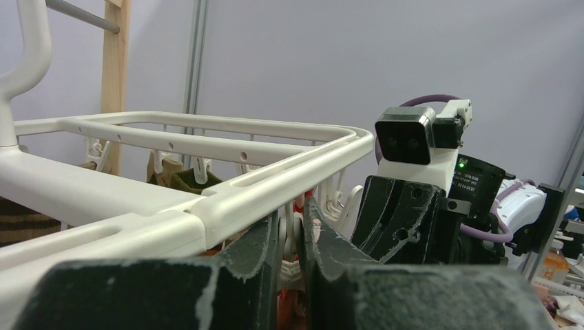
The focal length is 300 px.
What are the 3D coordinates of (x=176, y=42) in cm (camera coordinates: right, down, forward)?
(-30.6, -31.6, 75.5)

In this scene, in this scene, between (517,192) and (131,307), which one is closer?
(131,307)

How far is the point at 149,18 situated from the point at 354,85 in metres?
0.511

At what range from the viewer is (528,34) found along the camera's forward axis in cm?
67.4

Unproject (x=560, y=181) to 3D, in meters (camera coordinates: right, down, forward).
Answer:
(0.630, 0.038, 0.703)

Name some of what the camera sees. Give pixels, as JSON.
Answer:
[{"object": "white clip", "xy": [290, 232]}]

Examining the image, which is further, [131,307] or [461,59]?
[461,59]

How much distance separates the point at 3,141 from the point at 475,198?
14.42 inches

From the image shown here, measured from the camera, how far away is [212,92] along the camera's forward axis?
0.843 metres

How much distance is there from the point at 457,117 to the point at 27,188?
0.280m

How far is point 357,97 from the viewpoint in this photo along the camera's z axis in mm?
773

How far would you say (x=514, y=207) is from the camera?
0.395 meters

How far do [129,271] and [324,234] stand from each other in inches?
2.72

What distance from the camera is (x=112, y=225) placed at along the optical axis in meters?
0.094

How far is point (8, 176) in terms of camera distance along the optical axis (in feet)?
0.563

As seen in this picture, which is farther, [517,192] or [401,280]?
[517,192]

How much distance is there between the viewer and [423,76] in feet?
2.406

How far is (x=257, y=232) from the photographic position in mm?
97
